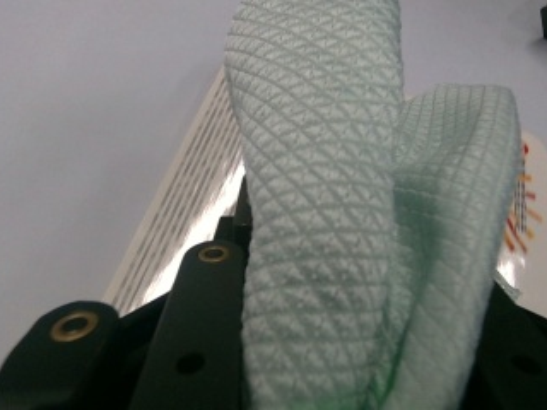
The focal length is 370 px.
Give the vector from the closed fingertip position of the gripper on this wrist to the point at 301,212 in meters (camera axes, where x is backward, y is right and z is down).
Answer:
(0.049, -0.009, -0.001)

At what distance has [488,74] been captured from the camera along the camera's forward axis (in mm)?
166

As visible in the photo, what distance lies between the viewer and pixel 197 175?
0.123m

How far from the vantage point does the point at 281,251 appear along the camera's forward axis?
62 millimetres

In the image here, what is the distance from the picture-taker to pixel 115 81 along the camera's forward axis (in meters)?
0.146

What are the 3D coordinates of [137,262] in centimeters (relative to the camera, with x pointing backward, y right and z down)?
(-11.0, -4.0, 1.7)

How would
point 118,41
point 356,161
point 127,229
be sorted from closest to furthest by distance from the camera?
point 356,161 < point 127,229 < point 118,41

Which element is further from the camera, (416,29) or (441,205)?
(416,29)

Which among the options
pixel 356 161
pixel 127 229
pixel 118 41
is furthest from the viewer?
pixel 118 41

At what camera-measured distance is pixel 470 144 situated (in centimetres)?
6.9

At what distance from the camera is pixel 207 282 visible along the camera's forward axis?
2.80 inches

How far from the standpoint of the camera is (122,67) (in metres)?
0.149

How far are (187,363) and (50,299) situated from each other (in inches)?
3.06

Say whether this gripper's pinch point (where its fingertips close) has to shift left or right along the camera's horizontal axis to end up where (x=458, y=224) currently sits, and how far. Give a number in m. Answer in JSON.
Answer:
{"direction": "right", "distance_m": 0.018}

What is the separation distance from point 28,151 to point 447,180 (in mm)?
135

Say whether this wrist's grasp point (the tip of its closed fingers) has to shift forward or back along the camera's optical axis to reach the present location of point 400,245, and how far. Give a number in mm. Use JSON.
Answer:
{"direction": "back", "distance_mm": 43}

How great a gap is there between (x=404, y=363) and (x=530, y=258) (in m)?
0.085

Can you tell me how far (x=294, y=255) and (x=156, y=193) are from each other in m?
0.071

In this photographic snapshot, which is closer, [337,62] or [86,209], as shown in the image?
[337,62]

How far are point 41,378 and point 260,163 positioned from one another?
0.154ft

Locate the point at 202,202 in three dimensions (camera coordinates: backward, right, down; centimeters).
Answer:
(-11.8, -2.2, -0.1)

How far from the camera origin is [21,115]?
13.7cm

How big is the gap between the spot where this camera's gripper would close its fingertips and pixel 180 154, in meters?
0.051

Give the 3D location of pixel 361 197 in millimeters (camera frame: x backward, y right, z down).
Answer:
(-62, 15, -1)

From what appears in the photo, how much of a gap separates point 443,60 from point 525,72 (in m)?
0.040

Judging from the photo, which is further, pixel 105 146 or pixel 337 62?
pixel 105 146

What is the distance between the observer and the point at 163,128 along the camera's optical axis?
0.456 ft
